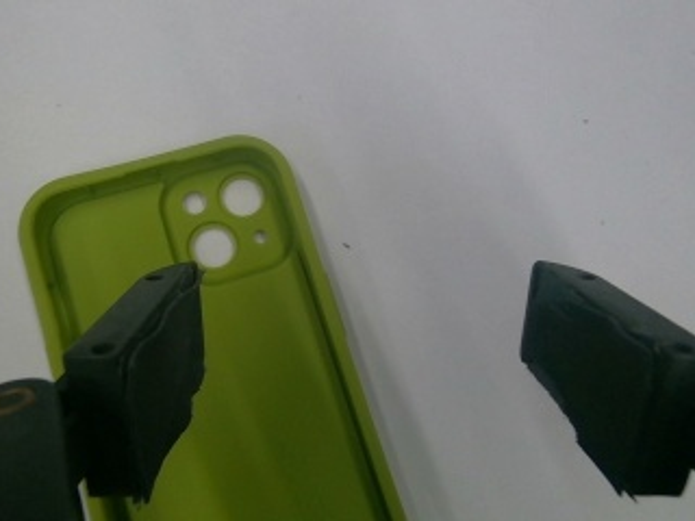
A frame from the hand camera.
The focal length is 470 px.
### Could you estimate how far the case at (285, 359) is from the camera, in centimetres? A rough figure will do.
14 cm

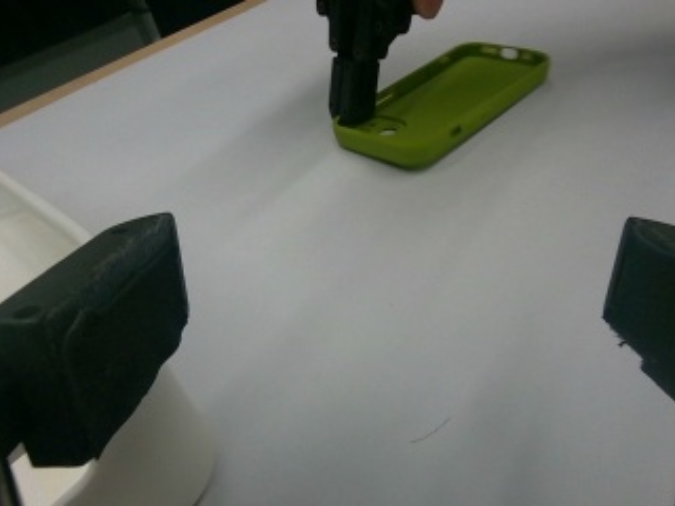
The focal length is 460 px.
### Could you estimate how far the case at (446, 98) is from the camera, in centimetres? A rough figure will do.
31 cm

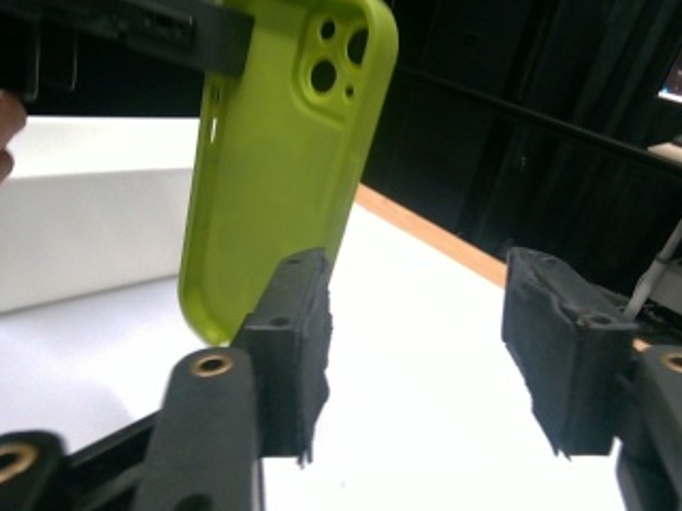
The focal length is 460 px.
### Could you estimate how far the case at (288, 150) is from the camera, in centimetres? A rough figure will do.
17 cm

